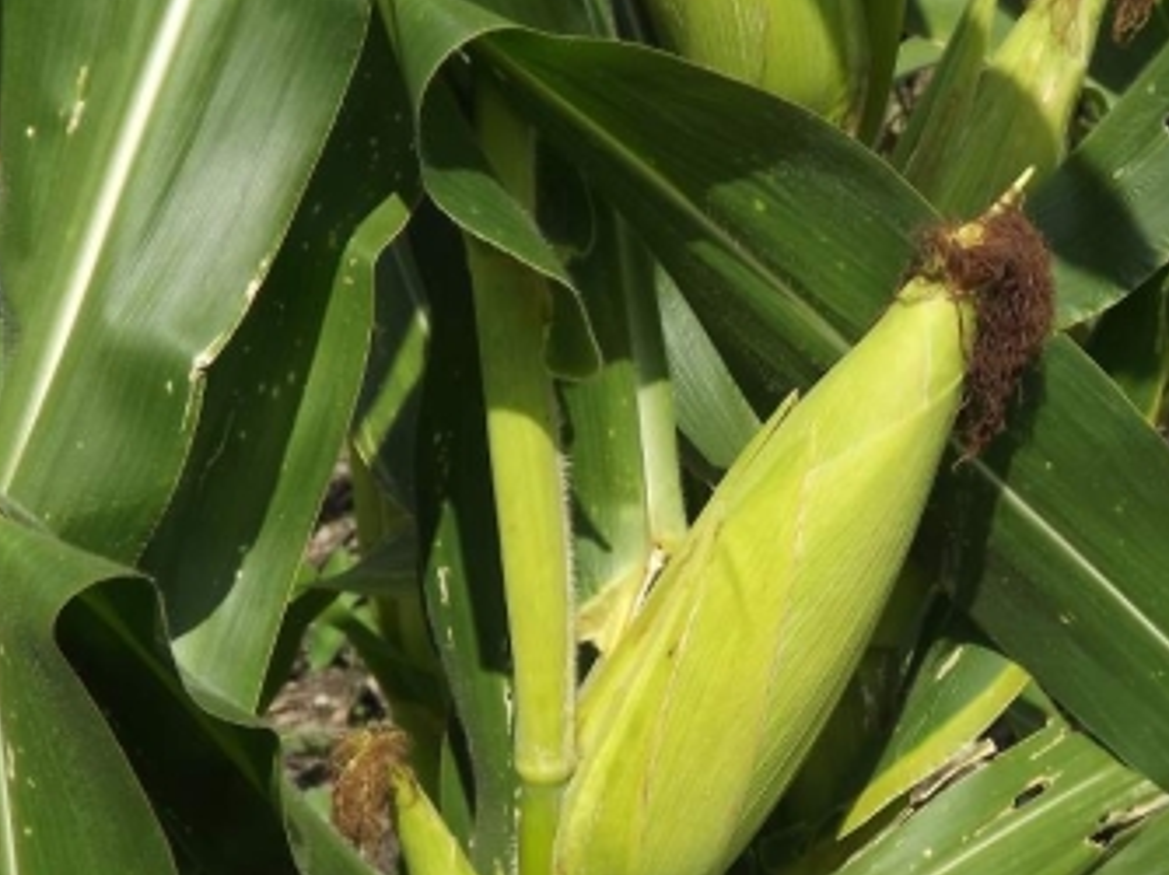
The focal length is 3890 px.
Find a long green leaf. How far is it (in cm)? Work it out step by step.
Location: (285, 404)
Endpoints: (194, 677), (383, 40)
Span in pixels = √((383 − 194)² + (677 − 40)²) = 664 px
Physical span ≈ 22.0 cm
Distance = focal length × physical span ÷ span in pixels = 3890 × 22.0 ÷ 664 = 128.9 cm
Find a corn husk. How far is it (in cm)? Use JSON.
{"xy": [754, 631], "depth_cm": 120.0}
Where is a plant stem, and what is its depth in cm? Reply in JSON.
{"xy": [530, 523], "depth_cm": 124.0}
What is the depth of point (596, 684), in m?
1.250
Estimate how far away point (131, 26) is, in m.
1.224
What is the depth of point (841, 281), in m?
1.248
